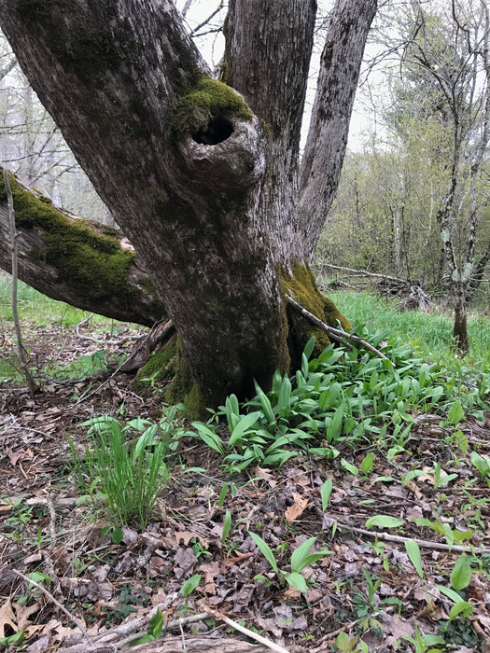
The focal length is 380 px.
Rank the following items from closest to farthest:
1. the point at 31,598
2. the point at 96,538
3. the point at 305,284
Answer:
the point at 31,598
the point at 96,538
the point at 305,284

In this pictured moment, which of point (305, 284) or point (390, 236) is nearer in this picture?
point (305, 284)

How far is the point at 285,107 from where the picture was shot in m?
2.79

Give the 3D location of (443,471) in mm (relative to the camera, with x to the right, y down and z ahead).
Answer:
(1113, 813, 2146)

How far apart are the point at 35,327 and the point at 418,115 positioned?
11511 mm

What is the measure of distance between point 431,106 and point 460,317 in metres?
7.97

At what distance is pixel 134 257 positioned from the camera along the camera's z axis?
3.60 metres

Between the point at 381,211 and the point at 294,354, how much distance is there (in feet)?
33.8

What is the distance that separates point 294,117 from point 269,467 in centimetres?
248

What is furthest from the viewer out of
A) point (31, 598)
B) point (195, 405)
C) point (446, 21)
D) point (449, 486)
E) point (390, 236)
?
point (390, 236)

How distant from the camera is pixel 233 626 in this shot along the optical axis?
1.26m

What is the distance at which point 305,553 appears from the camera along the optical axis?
150 cm

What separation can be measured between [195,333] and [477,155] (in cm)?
590

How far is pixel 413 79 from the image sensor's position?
35.2 ft

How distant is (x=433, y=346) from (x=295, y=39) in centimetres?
393

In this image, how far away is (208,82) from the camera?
1889 mm

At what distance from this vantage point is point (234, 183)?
1879 mm

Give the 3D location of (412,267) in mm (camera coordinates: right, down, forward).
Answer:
(5186, -1840, 11898)

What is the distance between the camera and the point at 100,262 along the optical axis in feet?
11.2

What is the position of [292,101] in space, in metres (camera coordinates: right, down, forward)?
(0.34, -1.63, 2.76)

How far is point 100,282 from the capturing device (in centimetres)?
338

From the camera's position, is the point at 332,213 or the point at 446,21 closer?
the point at 446,21

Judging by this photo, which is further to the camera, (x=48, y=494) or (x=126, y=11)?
(x=48, y=494)
